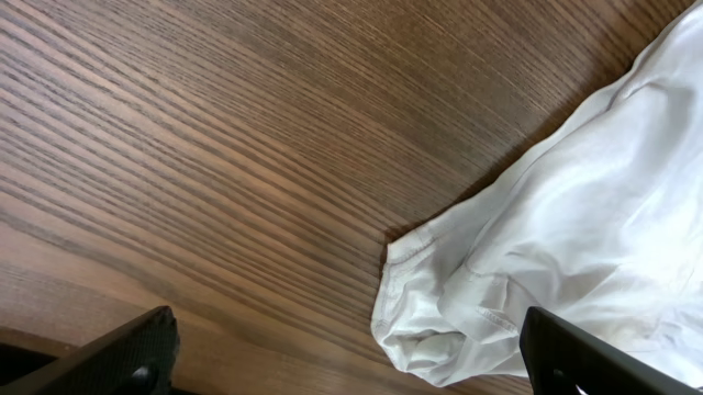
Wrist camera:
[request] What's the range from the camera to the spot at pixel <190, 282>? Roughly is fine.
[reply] roughly 22 centimetres
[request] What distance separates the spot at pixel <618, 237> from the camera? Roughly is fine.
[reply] roughly 21 centimetres
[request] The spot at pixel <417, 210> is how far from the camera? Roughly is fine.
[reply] roughly 20 centimetres
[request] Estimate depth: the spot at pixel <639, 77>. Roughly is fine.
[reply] roughly 17 centimetres
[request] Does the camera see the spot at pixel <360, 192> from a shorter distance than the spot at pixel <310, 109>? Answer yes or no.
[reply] no
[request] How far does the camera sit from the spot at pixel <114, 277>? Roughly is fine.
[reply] roughly 22 centimetres
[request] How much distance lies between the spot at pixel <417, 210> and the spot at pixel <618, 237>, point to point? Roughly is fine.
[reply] roughly 12 centimetres
